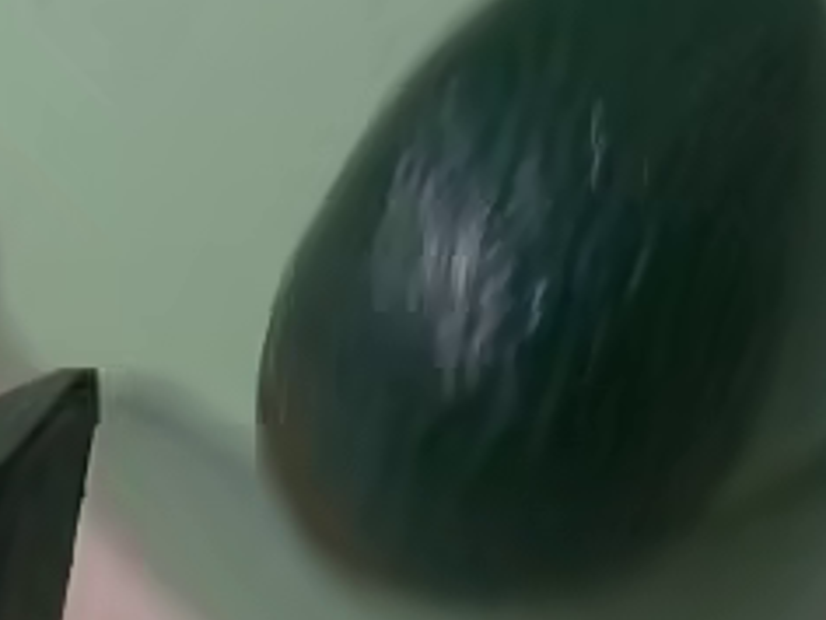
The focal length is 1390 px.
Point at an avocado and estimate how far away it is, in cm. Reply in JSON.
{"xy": [568, 246], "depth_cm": 14.7}
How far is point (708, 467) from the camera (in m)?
0.16
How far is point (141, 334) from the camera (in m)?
0.23
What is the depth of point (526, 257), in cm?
14.7
